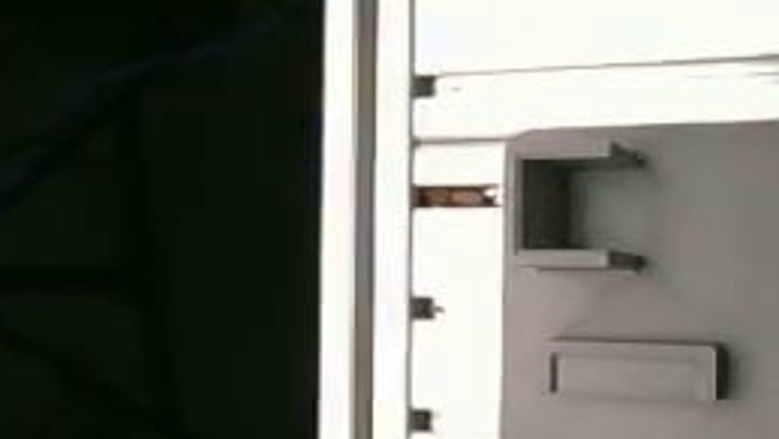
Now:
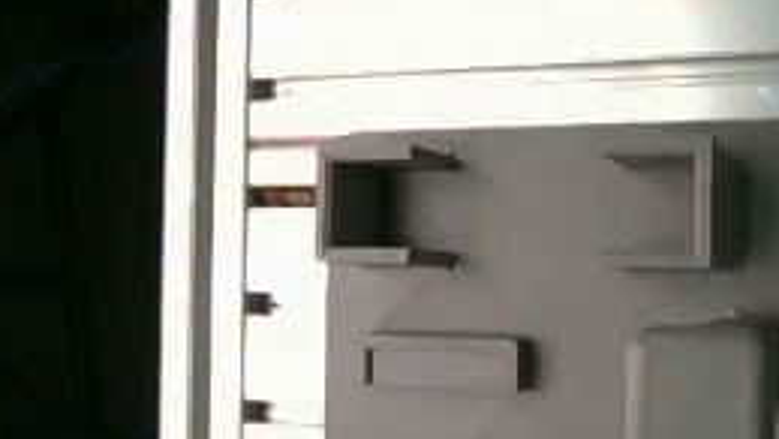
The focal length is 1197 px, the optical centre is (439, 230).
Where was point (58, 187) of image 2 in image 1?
[132, 189]
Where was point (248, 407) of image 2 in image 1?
[413, 416]
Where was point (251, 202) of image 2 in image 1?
[415, 203]
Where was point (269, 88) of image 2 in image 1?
[431, 84]
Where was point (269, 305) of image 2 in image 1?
[432, 309]
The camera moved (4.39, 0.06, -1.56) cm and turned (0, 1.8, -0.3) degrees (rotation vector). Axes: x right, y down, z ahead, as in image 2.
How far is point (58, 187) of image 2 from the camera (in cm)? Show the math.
Match in image 1: (132, 189)
Lens distortion: small
Corrected for the turn = (132, 189) rotated by (0, -1.8, 0.3) degrees = (92, 187)
Disparity in x = 92 − 58 = 34 px
Pixels from centre = 92 − 439 = -347 px
Depth = (focal length × move right − pixels from centre × move ahead) ÷ disparity = (1197 × 4.39 − (-347) × (-1.56)) ÷ 34 = (5254.83 − 541.32) ÷ 34 = 4713.51 ÷ 34 = 138.6 cm
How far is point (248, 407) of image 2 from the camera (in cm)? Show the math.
Match in image 1: (413, 416)
Lens distortion: small
Corrected for the turn = (413, 416) rotated by (0, -1.8, 0.3) degrees = (374, 416)
Disparity in x = 374 − 248 = 126 px
Pixels from centre = 374 − 439 = -65 px
Depth = (focal length × move right − pixels from centre × move ahead) ÷ disparity = (1197 × 4.39 − (-65) × (-1.56)) ÷ 126 = (5254.83 − 101.4) ÷ 126 = 5153.43 ÷ 126 = 40.9 cm
